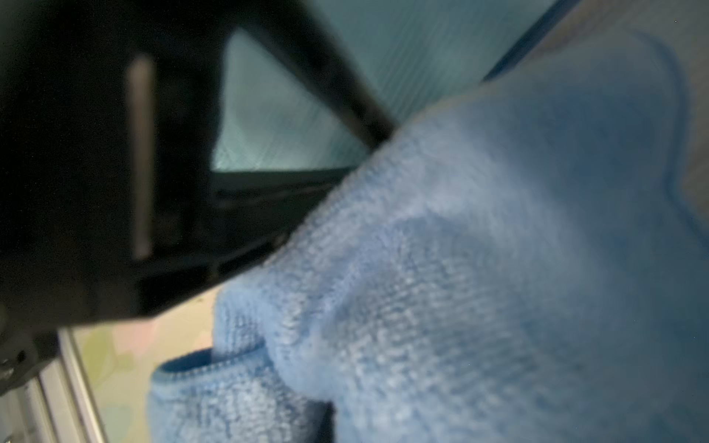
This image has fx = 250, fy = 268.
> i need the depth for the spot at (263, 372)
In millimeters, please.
Maybe 64 millimeters.
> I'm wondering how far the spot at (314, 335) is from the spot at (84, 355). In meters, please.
0.190 meters
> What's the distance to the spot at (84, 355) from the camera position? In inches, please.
Looks like 6.1 inches.
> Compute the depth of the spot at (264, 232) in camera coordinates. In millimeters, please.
I'd say 65 millimeters.
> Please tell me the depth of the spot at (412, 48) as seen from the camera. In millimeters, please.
Maybe 99 millimeters.
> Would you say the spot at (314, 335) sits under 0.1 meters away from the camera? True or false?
true
